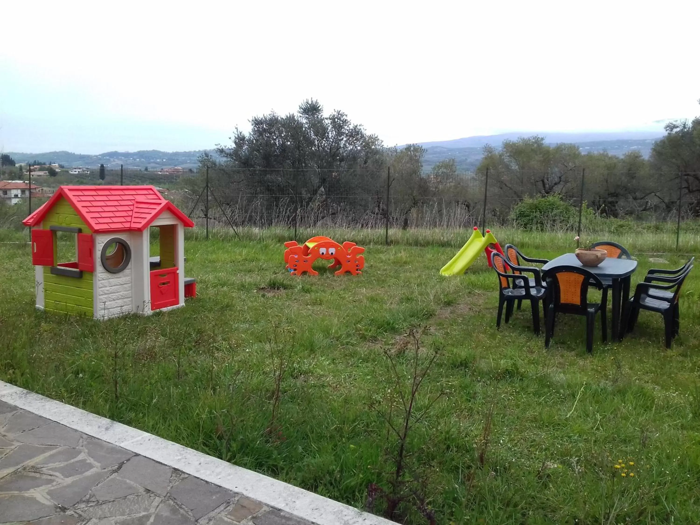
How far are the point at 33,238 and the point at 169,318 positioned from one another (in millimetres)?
1745

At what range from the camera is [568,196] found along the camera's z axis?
26641 mm

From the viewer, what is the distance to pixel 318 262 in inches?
410

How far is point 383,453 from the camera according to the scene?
10.8 feet

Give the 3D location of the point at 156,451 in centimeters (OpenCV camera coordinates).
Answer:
(-103, 101, 324)

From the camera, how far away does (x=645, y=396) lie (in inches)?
175

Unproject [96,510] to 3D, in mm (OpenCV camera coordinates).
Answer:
(-1116, 1089, 2668)

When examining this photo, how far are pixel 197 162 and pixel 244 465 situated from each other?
20.7 m

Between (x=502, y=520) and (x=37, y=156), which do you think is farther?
(x=37, y=156)

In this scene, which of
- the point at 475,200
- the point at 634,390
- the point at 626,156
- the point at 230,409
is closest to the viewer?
the point at 230,409

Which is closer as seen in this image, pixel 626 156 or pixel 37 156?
pixel 37 156

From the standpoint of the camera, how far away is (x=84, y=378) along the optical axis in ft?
14.3

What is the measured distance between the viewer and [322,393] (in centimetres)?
431

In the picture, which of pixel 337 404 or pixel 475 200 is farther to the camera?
pixel 475 200

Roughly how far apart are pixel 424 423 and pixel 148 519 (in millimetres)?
1759

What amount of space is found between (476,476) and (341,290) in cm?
534

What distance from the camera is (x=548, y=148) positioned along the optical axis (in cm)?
3116

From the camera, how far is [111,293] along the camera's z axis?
6477 mm

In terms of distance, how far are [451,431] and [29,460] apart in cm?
230

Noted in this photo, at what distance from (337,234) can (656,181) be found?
18.1m

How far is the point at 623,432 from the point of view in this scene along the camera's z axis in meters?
3.76

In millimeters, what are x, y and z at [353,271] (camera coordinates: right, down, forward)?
(61, 142, 9602)

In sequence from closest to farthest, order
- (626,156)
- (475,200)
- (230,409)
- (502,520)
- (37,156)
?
(502,520)
(230,409)
(37,156)
(475,200)
(626,156)
